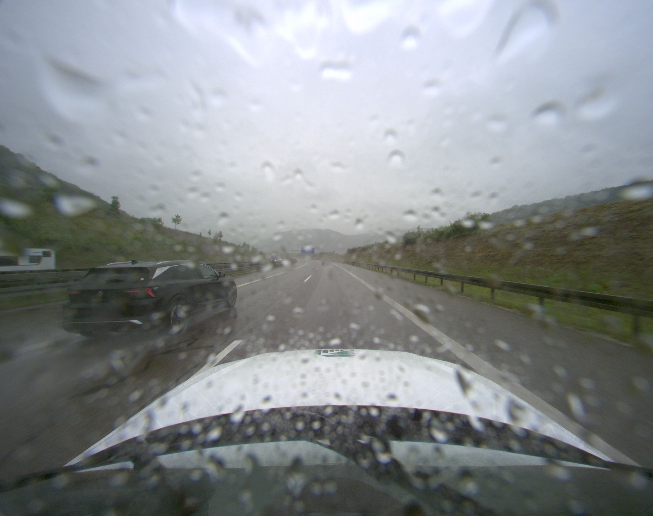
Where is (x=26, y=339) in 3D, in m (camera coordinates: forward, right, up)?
(2.94, -3.67, -0.99)

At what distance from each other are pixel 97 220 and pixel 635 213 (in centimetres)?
7821

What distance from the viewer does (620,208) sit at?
1257 cm

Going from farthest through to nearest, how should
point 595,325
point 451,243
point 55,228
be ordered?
1. point 55,228
2. point 451,243
3. point 595,325

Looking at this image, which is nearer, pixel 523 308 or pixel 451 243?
pixel 523 308

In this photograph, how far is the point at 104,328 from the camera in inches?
134

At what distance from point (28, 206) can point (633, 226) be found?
70034 mm

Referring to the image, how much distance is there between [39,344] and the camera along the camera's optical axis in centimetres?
282

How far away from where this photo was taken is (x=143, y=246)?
164 ft

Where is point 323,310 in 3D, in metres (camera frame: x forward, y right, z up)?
(7.16, -0.23, -1.55)

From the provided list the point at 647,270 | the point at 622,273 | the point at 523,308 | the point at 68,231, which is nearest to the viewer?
the point at 523,308

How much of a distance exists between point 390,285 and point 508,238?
36.5ft

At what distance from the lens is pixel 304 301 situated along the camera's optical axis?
28.6 ft

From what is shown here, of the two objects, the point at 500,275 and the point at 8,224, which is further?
the point at 8,224

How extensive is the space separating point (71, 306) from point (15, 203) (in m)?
59.9

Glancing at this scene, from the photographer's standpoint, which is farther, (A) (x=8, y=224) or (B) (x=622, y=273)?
(A) (x=8, y=224)

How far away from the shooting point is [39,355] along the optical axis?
2.82m

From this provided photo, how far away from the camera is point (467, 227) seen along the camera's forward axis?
85.4 ft

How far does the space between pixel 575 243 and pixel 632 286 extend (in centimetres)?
516

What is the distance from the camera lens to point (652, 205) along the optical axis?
1113cm

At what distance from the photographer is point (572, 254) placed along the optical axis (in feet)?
37.7

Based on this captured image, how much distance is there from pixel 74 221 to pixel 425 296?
63.8 meters

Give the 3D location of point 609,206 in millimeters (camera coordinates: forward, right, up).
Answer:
(13658, 15581, 2754)
